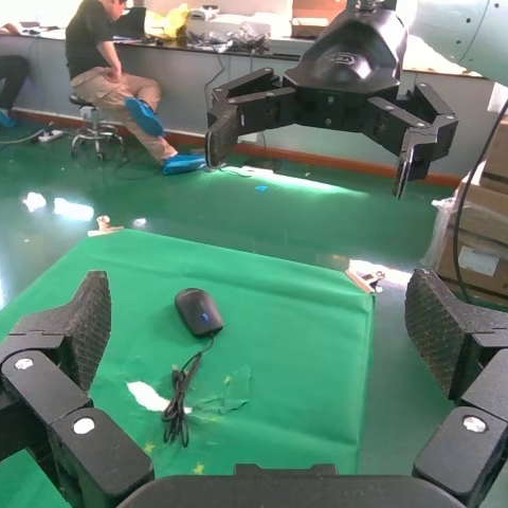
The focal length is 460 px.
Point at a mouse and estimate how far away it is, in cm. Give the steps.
Pixel: (199, 311)
Endpoints: (182, 320), (215, 304)
Apparent size = sqrt((215 - 182)^2 + (320 - 304)^2) = 37 px
True size: about 5.9 cm
Depth = focal length * true size / apparent size = 460 * 5.9 / 37 = 73.4 cm
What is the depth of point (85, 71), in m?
2.76
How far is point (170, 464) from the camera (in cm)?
54.4
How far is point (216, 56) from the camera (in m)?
2.91
